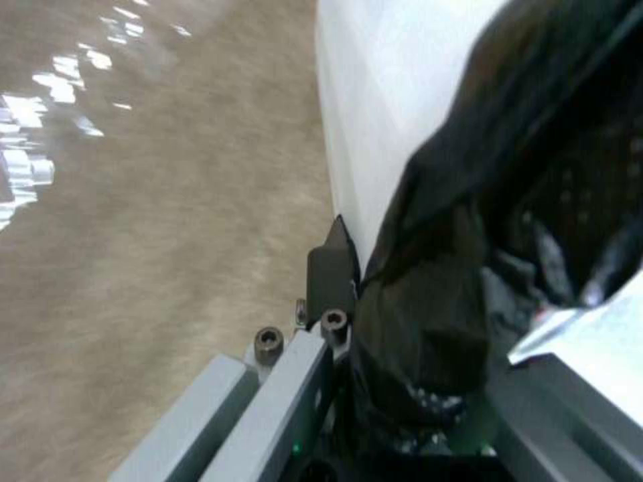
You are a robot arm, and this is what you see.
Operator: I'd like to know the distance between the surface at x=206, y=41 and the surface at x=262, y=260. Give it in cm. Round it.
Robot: 17cm
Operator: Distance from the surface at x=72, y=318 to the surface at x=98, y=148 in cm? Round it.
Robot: 11cm
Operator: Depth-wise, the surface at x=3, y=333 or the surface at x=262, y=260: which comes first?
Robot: the surface at x=3, y=333
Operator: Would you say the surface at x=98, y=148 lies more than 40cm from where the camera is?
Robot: nope
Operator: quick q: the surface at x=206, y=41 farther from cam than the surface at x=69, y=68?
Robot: yep
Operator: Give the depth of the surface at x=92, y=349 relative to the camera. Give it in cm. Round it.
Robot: 27cm
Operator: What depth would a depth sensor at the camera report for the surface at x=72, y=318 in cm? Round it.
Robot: 26cm
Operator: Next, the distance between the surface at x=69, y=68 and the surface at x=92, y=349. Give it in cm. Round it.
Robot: 17cm
